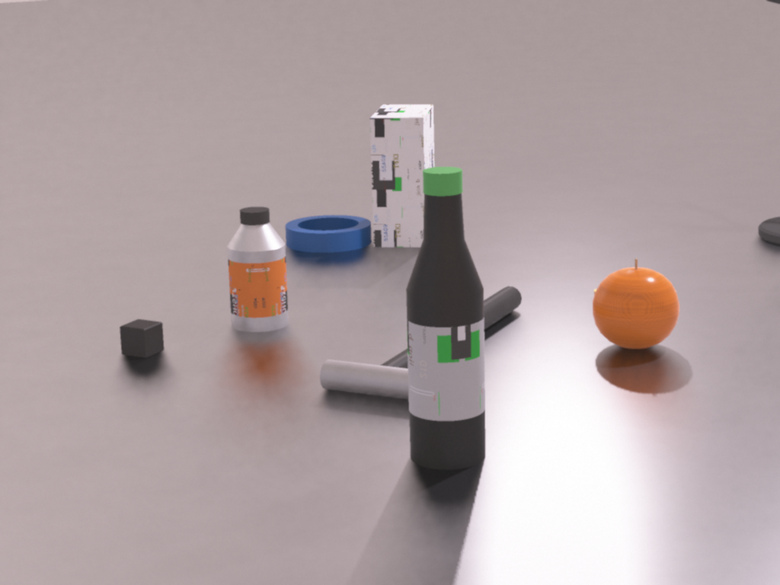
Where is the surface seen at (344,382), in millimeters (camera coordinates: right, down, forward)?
(-40, 79, 1489)

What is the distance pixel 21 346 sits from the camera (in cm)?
167.4

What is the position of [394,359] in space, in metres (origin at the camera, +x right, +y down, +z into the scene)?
(0.004, 0.060, 1.509)

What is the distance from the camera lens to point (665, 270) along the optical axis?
74.86 inches

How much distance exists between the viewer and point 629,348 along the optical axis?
1.601 meters

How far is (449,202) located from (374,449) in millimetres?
220

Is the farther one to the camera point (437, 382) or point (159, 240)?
point (159, 240)

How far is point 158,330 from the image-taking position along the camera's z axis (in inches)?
64.27

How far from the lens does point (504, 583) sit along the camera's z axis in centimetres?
109.9

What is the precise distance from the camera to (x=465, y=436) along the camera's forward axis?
4.273 ft

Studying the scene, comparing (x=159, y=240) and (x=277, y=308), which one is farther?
(x=159, y=240)

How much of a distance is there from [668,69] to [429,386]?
2.463 metres

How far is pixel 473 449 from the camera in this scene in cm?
130.9

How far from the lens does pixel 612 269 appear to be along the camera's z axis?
75.39 inches

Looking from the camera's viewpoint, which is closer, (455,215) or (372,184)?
(455,215)

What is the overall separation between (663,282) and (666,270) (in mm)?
323

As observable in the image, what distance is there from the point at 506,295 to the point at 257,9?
377.4cm
